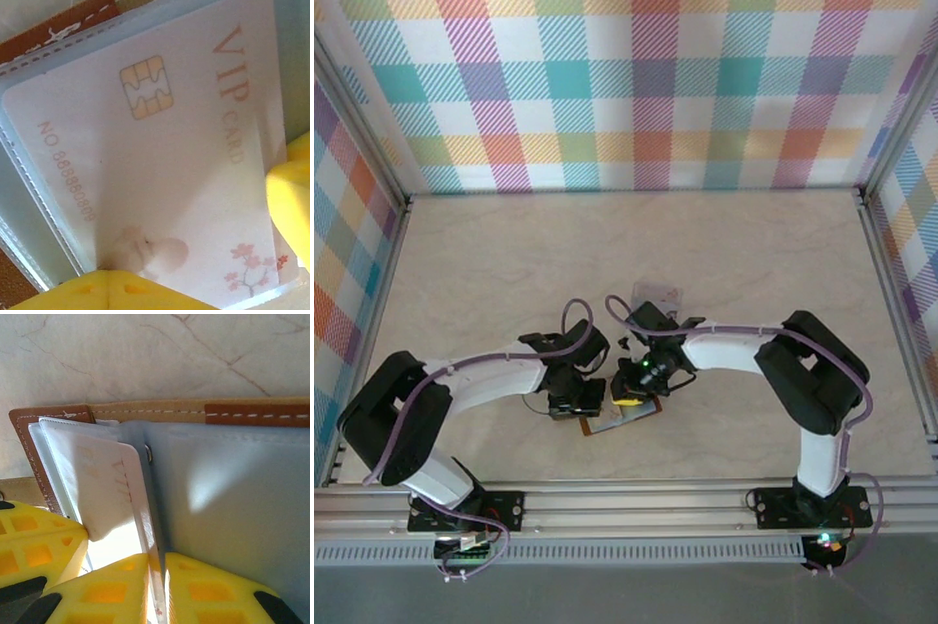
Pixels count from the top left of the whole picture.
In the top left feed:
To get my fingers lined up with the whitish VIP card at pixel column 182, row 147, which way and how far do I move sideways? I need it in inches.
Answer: right: 0.6
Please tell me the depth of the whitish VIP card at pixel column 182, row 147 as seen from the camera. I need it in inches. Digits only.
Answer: 3.0
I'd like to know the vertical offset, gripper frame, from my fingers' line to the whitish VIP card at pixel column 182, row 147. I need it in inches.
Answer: up: 1.6
